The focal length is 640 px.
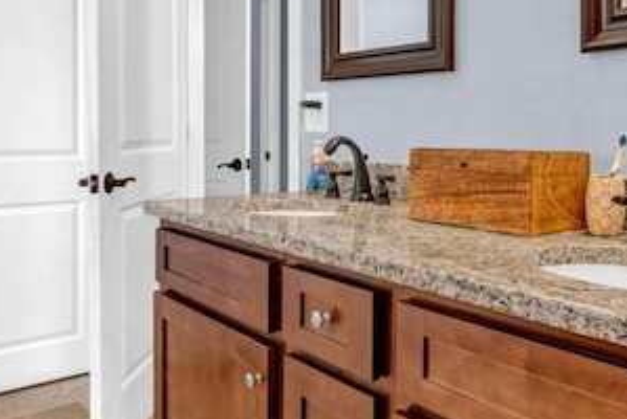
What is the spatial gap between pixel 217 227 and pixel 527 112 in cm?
71

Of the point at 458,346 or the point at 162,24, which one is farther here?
the point at 162,24

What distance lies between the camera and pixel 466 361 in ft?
2.65

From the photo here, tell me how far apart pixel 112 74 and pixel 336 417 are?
4.69 ft

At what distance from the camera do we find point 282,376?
3.93 feet

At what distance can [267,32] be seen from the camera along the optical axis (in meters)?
4.21

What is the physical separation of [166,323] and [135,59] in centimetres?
105

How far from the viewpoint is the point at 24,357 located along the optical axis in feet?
9.39

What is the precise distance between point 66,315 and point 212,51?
1.75 m

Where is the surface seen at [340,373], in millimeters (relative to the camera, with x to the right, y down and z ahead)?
(47, 255, 1048)

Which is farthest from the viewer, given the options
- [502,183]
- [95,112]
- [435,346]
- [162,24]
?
[162,24]

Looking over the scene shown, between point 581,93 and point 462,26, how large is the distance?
1.22 ft

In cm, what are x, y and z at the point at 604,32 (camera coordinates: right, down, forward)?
(57, -34, 117)

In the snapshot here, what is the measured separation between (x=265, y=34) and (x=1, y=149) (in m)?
2.00

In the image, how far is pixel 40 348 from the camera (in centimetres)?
290

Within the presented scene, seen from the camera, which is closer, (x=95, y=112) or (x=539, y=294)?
(x=539, y=294)

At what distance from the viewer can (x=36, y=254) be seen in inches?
112

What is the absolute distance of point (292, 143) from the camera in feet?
7.36

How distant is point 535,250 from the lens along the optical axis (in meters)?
0.98

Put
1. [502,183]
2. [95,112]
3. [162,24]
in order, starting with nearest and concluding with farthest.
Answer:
[502,183]
[95,112]
[162,24]

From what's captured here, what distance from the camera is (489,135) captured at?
1449mm

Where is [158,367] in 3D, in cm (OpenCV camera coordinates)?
(-38, 39, 170)

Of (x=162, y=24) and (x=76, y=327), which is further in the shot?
(x=76, y=327)
